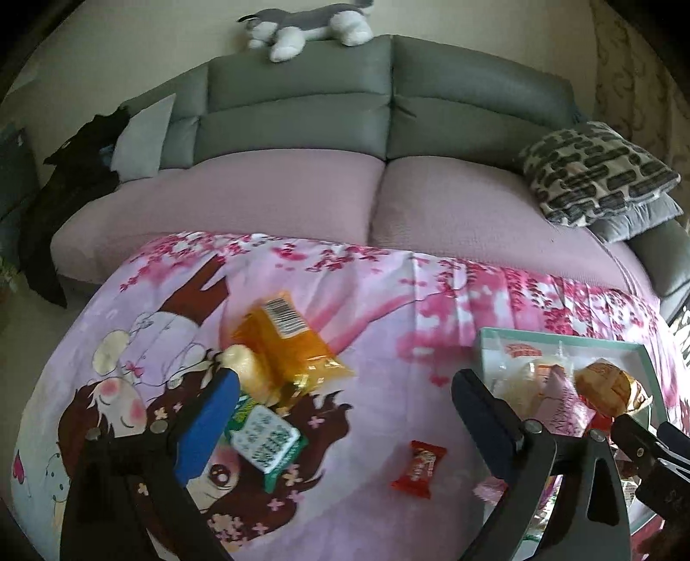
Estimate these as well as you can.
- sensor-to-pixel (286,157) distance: 27.6 inches
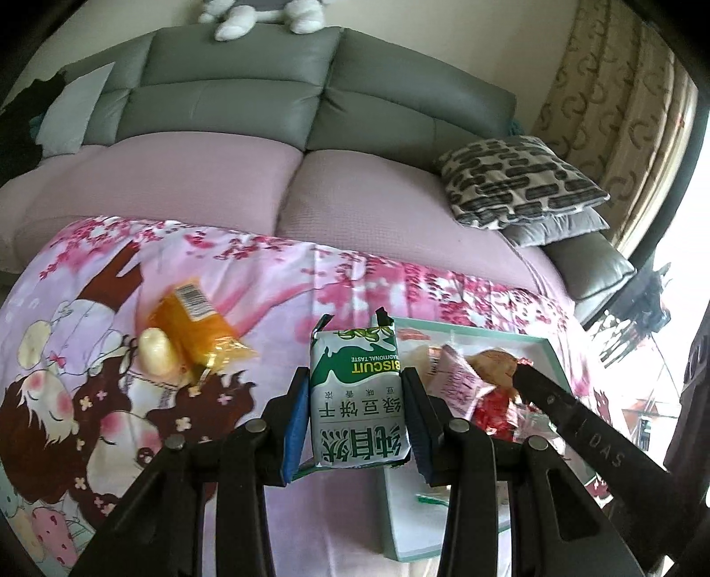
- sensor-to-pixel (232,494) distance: 1.9 inches
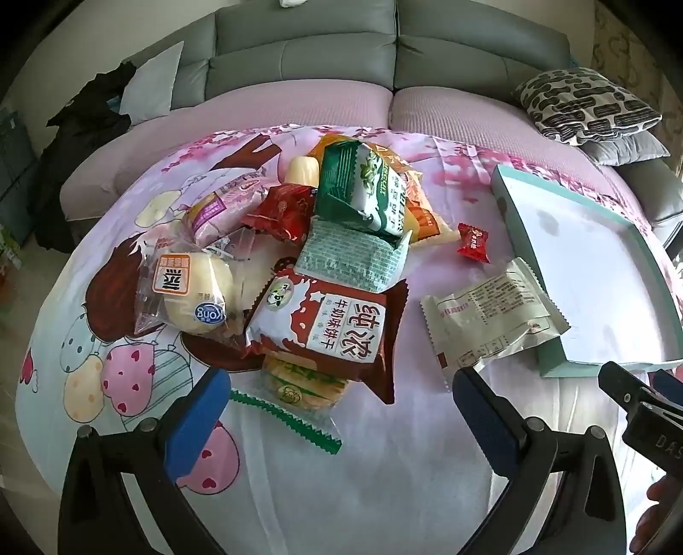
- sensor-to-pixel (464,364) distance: 5.3 inches
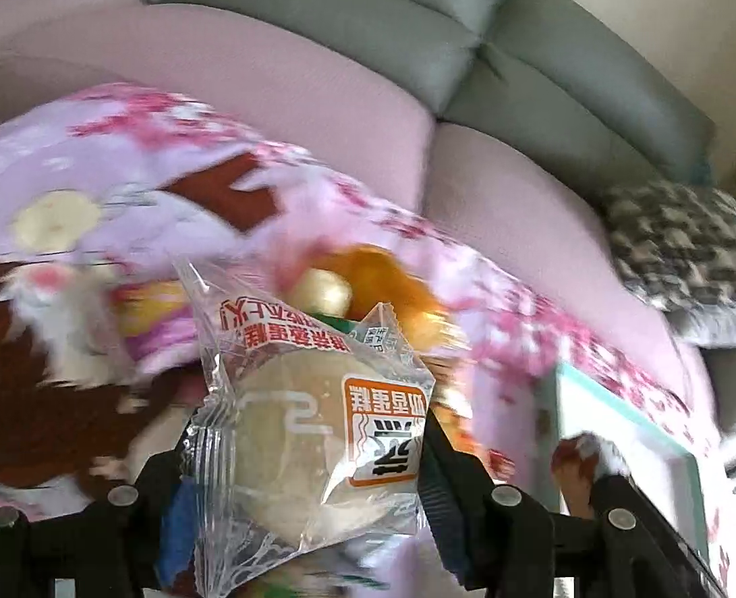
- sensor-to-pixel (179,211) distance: 10.4 inches
